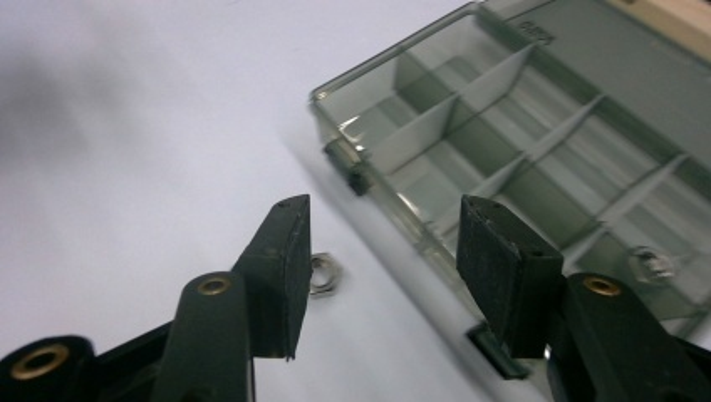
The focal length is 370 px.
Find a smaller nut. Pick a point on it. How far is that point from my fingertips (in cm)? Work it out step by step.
Where the fingertips would meet: pixel (383, 221), depth ≈ 11.2 cm
Smaller nut: pixel (327, 268), depth ≈ 19.3 cm
Forward = object depth − fingertip depth = 19.3 − 11.2 = 8.1 cm
Right of the fingertips ≈ -2.3 cm
Down from the fingertips ≈ 3.0 cm
Straight-line distance = √(forward² + right² + down²) = √(8.1² + (-2.3)² + 3.0²) = 8.9 cm
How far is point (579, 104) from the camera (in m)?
0.217
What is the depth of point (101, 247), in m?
0.204
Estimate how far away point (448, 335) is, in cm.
18.3
